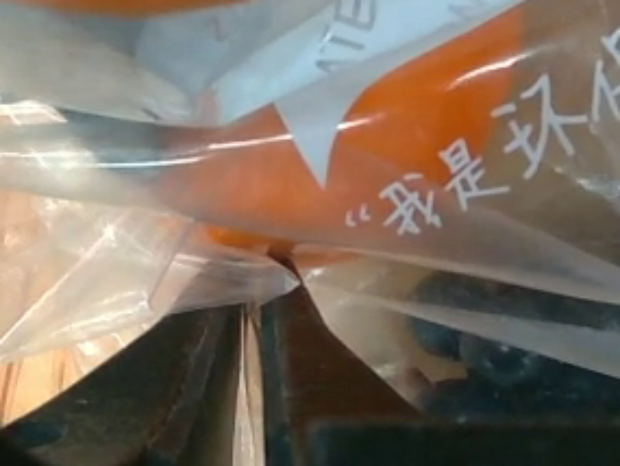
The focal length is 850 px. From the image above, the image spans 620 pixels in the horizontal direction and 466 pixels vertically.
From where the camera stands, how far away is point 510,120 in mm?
113

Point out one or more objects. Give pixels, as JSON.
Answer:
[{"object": "bag", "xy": [33, 120]}]

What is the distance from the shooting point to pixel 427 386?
170 mm

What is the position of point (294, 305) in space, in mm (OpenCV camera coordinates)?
(-2, 10, 119)

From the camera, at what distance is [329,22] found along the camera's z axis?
0.293ft

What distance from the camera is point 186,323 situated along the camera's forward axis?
0.368 ft

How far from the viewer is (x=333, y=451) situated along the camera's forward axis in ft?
0.12

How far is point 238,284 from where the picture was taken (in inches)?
4.80

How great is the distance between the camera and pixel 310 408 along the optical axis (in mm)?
84

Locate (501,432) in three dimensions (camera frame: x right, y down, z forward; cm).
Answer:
(0.8, 0.8, 3.4)

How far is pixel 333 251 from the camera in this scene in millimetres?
119
